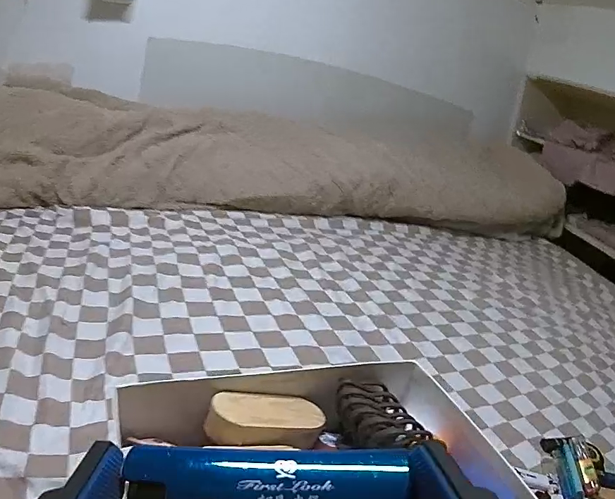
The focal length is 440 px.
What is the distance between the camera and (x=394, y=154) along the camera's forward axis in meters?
1.16

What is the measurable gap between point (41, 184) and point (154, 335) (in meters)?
0.54

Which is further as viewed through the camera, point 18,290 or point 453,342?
point 453,342

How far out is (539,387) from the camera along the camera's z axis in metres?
0.59

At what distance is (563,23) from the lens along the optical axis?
4.364 ft

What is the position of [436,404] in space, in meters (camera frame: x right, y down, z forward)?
(0.113, 0.129, 0.344)

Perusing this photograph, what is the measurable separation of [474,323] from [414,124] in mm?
943

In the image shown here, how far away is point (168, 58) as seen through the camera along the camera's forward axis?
1.12 meters

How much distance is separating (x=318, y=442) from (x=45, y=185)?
2.663ft

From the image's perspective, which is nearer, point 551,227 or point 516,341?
point 516,341

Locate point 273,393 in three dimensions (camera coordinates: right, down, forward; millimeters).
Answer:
(-26, 113, 326)

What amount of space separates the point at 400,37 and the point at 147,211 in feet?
3.36

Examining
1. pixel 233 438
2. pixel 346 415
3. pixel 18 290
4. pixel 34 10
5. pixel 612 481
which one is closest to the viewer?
pixel 233 438

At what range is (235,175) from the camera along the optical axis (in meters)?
1.01

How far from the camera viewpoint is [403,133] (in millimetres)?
1366

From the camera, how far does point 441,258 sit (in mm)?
1023

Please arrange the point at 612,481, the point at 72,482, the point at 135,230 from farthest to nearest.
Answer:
the point at 135,230
the point at 612,481
the point at 72,482

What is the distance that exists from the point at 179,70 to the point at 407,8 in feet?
2.55

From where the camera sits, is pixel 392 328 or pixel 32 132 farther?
pixel 32 132

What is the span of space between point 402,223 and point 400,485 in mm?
1121

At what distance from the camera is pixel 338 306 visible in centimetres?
68.6

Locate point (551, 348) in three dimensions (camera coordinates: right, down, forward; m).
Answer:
(0.463, 0.162, 0.709)

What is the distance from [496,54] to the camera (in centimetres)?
147.8
